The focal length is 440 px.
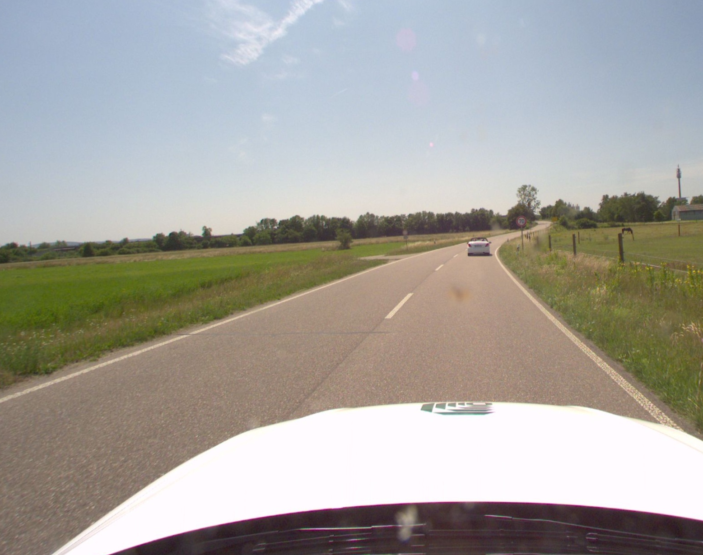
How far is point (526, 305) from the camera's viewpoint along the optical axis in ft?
30.2

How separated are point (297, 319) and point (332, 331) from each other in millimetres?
1573

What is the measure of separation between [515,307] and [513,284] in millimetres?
4230

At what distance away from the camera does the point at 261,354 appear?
651 centimetres

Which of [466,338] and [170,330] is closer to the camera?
[466,338]

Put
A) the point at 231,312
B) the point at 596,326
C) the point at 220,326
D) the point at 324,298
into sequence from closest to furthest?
the point at 596,326
the point at 220,326
the point at 231,312
the point at 324,298

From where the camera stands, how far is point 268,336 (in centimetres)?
766

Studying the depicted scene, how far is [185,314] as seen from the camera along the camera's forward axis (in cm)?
991

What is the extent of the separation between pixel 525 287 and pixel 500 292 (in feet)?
4.38

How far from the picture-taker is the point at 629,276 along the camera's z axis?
427 inches

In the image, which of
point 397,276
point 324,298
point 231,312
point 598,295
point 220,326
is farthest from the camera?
point 397,276

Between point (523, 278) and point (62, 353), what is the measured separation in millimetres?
11893

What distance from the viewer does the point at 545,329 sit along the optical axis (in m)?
6.89

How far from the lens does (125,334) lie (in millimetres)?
8066

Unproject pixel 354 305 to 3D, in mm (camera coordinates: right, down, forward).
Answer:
(148, 642, 10753)

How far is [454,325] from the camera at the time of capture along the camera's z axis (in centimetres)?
771

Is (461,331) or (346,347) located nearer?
(346,347)

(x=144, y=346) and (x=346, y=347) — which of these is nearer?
(x=346, y=347)

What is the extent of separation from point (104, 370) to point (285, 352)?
2.10 metres

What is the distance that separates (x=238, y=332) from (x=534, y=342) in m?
5.01

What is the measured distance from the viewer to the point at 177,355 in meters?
6.87

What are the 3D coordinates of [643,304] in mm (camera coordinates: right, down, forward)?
(5774, 596, 7742)

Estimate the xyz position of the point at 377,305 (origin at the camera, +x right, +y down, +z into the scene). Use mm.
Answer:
(683, 636, 10463)
